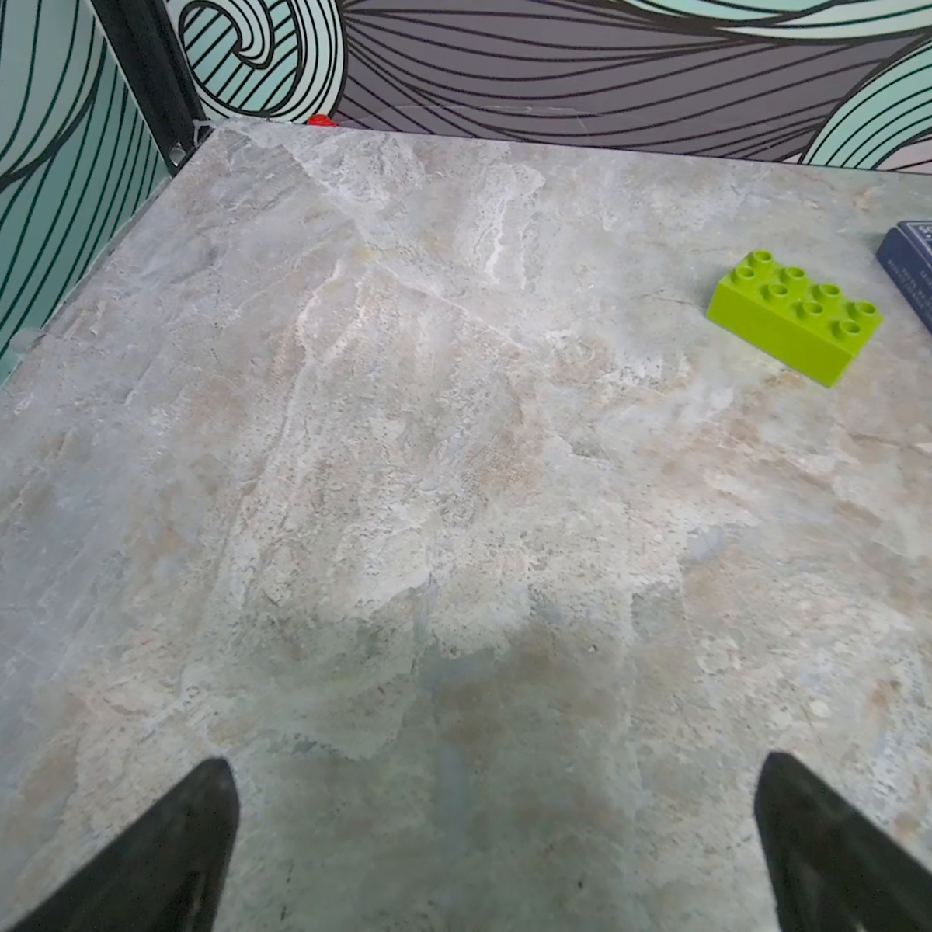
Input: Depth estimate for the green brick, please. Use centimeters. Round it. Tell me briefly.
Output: That's 23 centimetres.
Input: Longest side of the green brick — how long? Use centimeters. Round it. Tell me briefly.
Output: It measures roughly 6 centimetres.
